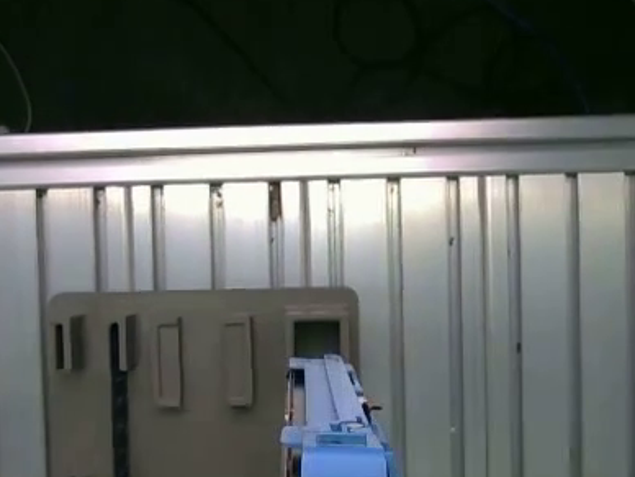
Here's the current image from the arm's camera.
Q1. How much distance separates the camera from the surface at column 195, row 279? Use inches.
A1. It's about 17.1 inches away.

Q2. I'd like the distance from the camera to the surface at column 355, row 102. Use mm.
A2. It's 1288 millimetres away.

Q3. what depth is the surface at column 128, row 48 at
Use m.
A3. It's roughly 1.285 metres from the lens.

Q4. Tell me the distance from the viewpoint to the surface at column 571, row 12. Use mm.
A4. 1294 millimetres, roughly.

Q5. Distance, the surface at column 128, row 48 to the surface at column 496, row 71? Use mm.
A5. Estimated: 723 millimetres.

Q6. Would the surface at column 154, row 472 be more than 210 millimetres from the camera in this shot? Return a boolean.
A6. true

